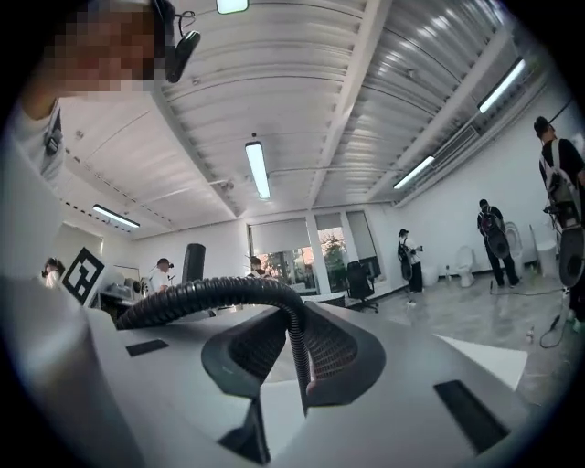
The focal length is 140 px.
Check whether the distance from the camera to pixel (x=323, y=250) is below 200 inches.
yes
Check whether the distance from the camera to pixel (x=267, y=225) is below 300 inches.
yes
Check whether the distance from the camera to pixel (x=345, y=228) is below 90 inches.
no
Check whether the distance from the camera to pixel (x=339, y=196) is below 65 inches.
no
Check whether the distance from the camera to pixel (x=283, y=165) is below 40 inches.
no
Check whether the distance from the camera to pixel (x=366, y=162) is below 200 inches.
yes
